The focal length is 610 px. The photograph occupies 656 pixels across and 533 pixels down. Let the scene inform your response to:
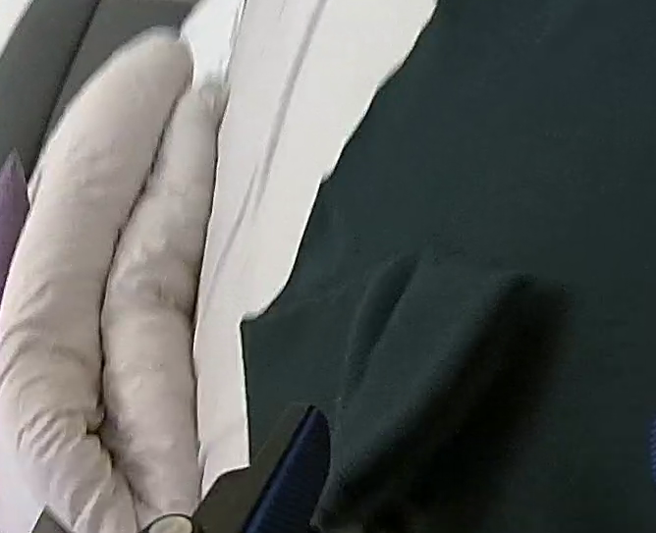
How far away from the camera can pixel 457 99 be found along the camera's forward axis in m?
0.259

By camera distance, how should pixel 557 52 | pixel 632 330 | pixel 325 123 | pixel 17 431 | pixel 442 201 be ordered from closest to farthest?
1. pixel 632 330
2. pixel 557 52
3. pixel 442 201
4. pixel 325 123
5. pixel 17 431

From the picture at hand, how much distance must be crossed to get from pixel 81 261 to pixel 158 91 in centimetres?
33.0

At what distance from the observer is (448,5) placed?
0.284 m

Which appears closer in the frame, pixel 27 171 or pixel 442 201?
pixel 442 201

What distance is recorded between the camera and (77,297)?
774 mm

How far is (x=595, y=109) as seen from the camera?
0.565ft

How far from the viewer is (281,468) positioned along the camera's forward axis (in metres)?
0.100

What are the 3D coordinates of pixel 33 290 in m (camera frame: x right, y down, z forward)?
(-0.400, 0.032, 0.746)

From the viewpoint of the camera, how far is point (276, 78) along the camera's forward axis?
701 millimetres

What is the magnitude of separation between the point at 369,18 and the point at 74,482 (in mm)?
585

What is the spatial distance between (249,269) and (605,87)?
0.478 m

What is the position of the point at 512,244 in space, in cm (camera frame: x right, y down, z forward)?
(6.2, -0.7, 19.9)

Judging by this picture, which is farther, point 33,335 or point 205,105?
point 205,105

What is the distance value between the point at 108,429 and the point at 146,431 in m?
0.067

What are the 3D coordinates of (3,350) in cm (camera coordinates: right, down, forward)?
(-42.8, 10.6, 70.1)

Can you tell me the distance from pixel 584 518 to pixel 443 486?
57 millimetres

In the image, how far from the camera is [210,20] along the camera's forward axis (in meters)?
1.464

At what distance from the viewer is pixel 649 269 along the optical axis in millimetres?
143

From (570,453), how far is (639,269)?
55 millimetres

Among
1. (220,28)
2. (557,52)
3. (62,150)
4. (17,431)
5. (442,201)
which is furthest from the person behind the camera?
(220,28)

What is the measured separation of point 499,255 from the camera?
205 millimetres
